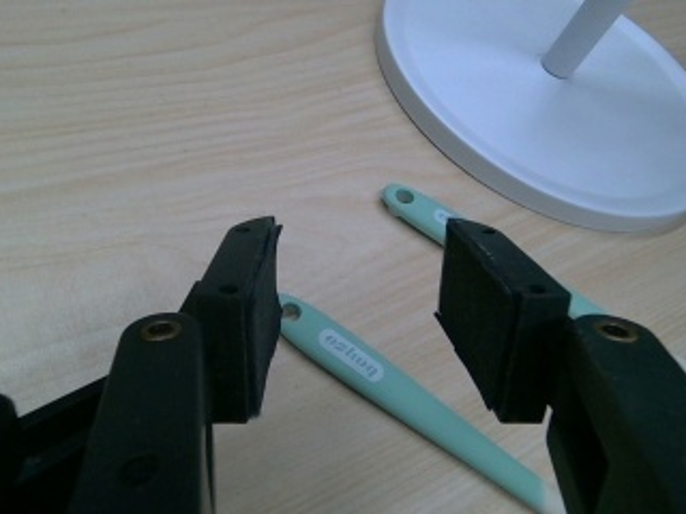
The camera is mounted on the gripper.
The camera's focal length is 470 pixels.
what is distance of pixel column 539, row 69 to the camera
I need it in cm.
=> 26.2 centimeters
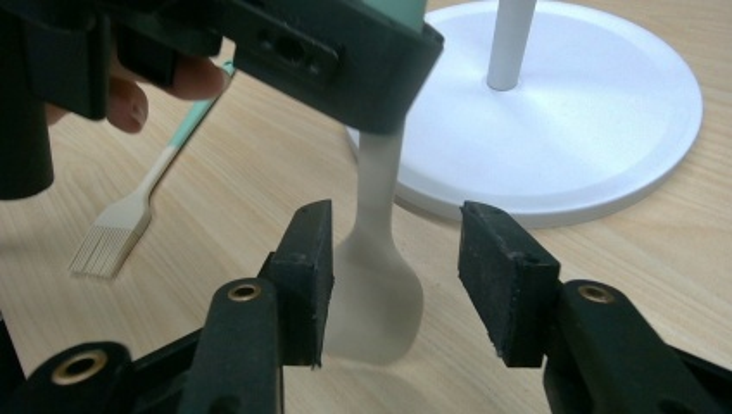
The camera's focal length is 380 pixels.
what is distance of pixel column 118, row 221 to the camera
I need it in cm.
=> 22.4 centimeters
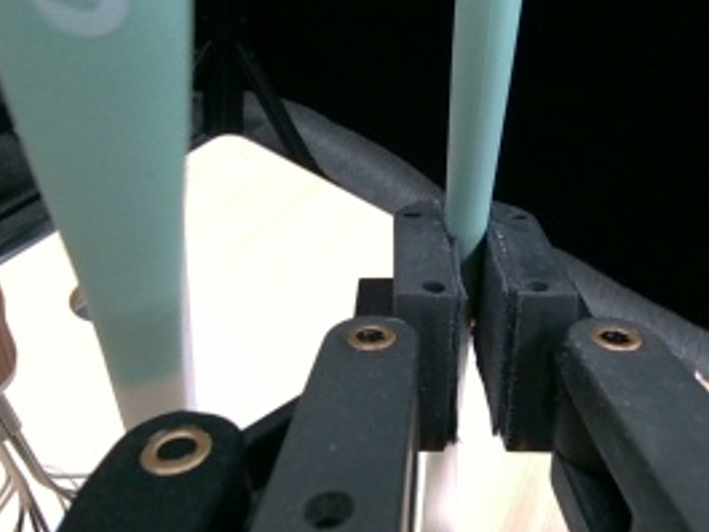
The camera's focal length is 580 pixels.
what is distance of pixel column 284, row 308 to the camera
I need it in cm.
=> 50.9 centimeters
